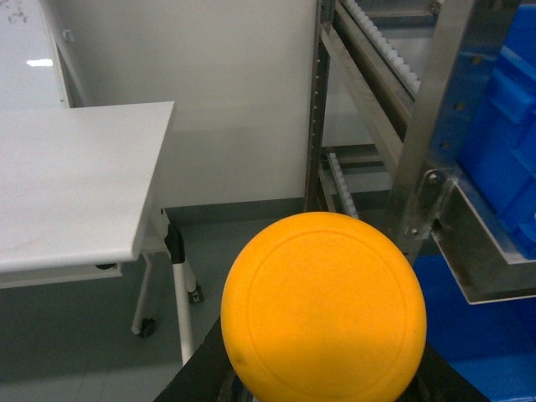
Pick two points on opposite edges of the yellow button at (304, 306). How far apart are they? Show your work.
Actual size: about 4.0 cm
Edges: (221, 306), (425, 306)
Size in the image = 425 - 221 = 204 px
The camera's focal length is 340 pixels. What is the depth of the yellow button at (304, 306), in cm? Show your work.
Depth = focal length * actual size / size in the image = 340 * 4.0 / 204 = 6.7 cm
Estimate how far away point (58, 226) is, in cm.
49.5
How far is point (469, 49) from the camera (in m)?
0.333
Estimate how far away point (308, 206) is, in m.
1.305
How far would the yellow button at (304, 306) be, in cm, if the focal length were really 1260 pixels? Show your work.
Depth = focal length * actual size / size in the image = 1260 * 4.0 / 204 = 24.7 cm
